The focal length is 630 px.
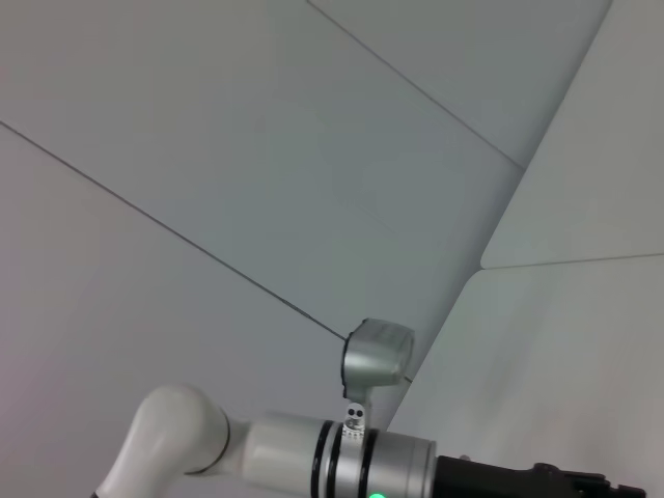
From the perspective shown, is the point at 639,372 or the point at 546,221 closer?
the point at 639,372

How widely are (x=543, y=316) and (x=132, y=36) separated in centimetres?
63.8

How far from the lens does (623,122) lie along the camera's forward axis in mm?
826

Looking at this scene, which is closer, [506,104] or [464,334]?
[464,334]

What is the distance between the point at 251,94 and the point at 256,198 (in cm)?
14.7

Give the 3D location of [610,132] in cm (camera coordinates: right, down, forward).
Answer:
(36.0, -15.8, 83.9)

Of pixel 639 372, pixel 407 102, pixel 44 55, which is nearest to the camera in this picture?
pixel 639 372

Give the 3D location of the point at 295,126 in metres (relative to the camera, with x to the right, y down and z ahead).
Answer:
(-0.062, -0.181, 0.909)

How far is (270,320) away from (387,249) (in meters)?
0.207

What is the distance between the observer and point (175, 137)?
858mm

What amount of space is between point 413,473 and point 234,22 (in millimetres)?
685

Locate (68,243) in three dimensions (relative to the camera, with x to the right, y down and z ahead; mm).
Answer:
(-346, -11, 816)

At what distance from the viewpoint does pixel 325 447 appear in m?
0.435

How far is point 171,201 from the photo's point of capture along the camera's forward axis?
0.854 metres

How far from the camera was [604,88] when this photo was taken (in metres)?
0.921

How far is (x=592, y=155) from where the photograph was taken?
2.769 feet

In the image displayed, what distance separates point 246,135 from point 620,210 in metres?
0.494

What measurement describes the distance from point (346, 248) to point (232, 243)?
167mm

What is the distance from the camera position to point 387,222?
3.117ft

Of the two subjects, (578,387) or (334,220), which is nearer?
(578,387)

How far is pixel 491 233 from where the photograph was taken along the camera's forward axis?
3.288ft

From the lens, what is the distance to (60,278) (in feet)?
2.663

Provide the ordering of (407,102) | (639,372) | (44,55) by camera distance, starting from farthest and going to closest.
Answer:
(407,102)
(44,55)
(639,372)
